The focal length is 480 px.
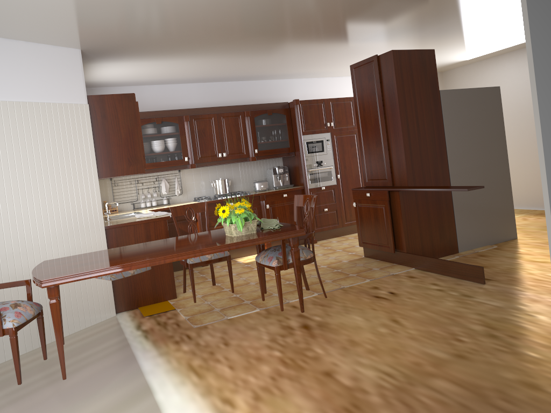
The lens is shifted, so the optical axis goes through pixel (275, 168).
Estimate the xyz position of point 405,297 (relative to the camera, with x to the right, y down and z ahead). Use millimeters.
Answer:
(1056, 1046, 3865)

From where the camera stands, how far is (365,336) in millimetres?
3155

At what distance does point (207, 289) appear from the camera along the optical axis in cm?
486

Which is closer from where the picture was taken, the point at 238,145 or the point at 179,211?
the point at 179,211

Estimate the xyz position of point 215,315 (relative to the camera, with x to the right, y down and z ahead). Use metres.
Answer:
(-0.50, 1.23, 3.96)

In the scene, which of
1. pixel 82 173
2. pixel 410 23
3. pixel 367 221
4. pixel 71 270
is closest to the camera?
pixel 71 270

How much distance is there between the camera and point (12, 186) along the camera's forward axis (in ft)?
12.1

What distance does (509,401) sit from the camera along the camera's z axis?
218 centimetres

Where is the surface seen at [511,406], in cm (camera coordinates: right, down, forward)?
(106, 107, 214)

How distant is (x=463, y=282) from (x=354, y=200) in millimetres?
1611

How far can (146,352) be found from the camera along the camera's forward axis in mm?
3353

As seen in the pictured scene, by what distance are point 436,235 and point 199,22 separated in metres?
3.16

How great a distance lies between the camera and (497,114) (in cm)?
541

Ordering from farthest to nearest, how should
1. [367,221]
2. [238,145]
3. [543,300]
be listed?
[238,145] → [367,221] → [543,300]

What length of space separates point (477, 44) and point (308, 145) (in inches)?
105

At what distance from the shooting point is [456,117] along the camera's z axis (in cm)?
514

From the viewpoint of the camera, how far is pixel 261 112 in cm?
660

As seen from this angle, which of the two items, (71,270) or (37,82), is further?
(37,82)

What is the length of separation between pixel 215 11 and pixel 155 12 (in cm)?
46

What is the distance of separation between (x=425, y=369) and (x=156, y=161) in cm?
427

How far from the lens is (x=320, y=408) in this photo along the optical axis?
2.33 m

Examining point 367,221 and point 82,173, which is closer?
point 82,173

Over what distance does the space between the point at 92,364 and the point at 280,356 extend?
4.30 feet
